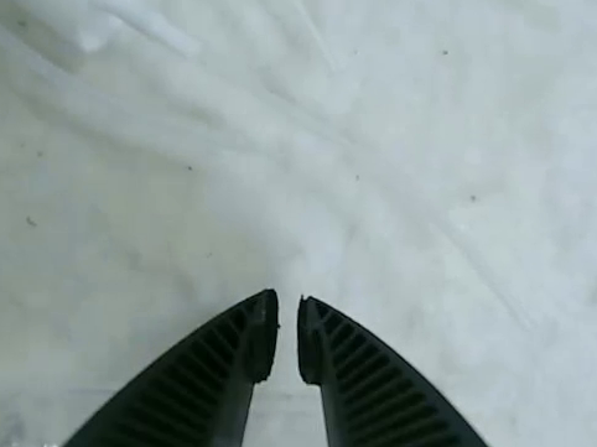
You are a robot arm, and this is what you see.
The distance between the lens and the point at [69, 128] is 5.7 inches.
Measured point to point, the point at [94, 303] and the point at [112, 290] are 0.2 inches apart.
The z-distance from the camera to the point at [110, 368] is 5.9 inches.
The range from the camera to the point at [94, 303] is 5.9 inches.
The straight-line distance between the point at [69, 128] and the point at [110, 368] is 2.5 inches.
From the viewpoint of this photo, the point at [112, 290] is 5.9 inches away.
